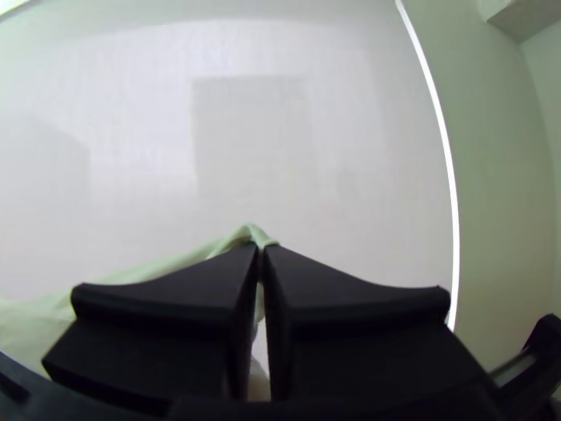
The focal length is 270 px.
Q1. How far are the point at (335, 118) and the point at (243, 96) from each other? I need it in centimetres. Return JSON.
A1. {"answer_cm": 18.4}

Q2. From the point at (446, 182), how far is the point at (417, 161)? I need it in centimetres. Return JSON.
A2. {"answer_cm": 11.0}

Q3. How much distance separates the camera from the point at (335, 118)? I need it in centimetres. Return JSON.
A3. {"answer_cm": 49.8}

